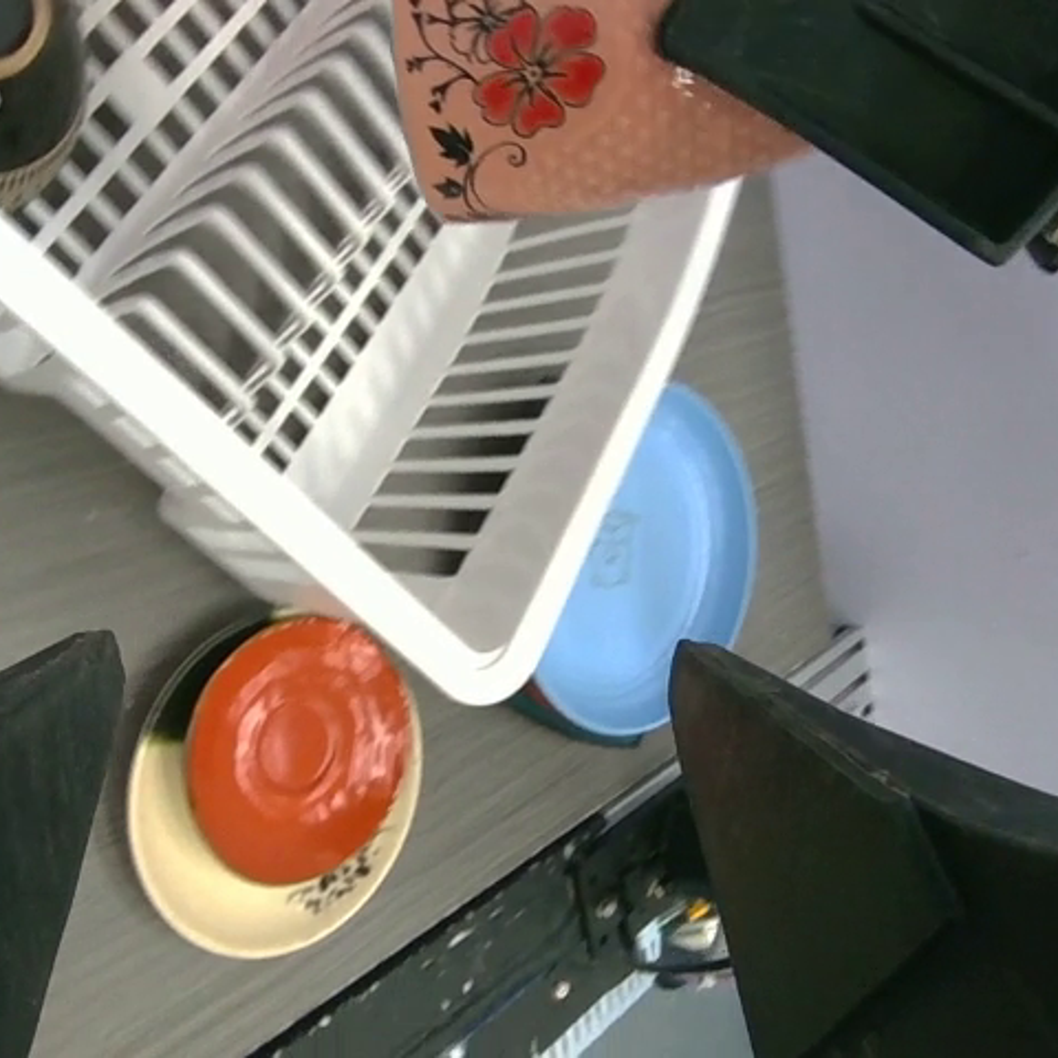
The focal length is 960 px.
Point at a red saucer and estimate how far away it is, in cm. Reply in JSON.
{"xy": [300, 728], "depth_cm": 42.4}
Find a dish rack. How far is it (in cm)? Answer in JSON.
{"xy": [371, 375], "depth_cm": 46.2}
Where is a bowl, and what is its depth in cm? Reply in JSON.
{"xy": [241, 920], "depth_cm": 40.9}
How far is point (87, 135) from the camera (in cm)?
36.9
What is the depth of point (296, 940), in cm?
42.4
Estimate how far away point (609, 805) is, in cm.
59.7
